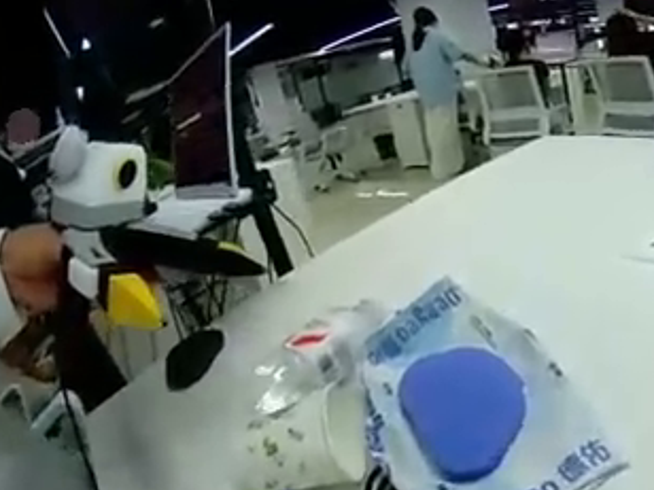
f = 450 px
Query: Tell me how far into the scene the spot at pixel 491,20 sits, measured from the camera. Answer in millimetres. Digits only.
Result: 5256
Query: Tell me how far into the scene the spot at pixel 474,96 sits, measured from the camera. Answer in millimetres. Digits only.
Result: 3359
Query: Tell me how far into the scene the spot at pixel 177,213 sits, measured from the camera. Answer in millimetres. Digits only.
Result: 731
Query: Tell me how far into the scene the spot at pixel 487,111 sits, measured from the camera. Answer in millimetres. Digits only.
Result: 2912
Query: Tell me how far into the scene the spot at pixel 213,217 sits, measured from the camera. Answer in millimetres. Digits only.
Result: 595
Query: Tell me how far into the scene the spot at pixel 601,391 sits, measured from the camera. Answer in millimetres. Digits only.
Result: 264
